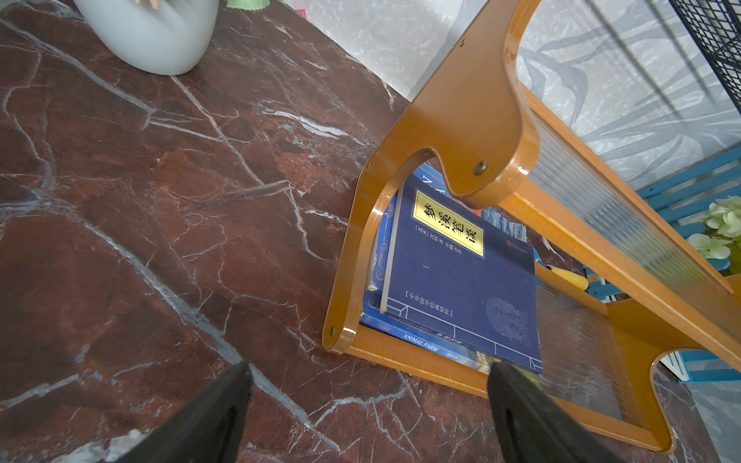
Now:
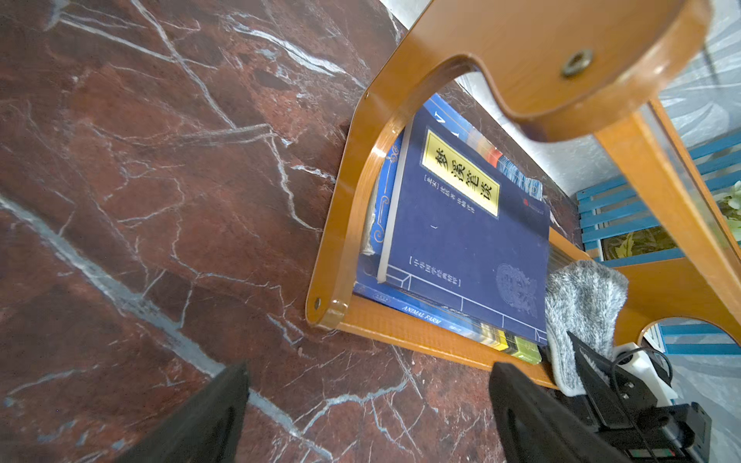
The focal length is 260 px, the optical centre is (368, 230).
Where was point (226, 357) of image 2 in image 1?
[255, 359]
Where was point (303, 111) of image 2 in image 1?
[314, 168]
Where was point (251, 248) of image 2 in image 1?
[274, 275]
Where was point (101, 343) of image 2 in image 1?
[170, 344]
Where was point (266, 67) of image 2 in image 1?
[286, 137]
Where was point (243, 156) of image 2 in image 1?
[268, 205]
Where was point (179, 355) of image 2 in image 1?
[222, 355]
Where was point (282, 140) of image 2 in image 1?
[298, 191]
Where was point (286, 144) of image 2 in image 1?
[301, 194]
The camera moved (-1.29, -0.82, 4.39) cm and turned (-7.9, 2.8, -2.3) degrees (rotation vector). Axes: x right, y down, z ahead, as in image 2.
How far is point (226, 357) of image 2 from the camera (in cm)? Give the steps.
Same point in image 1: (255, 359)
Lens distortion: small, but non-square pixels can throw off triangulation
Estimated depth ≈ 13.4 cm
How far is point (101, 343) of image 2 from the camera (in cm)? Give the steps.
Same point in image 1: (170, 344)
Lens distortion: small
Without the rotation = (170, 344) rotated by (7.9, -2.8, 2.3) degrees = (156, 299)
Parallax in x = 156 - 101 = 55 px
Pixels from centre = 156 - 368 = -212 px
Depth = (focal length * move right - pixels from centre * move ahead) / parallax = (260 * (-1.29) - (-212) * 4.39) / 55 = (-335.4 - (-930.68)) / 55 = 595.28 / 55 = 10.8 cm
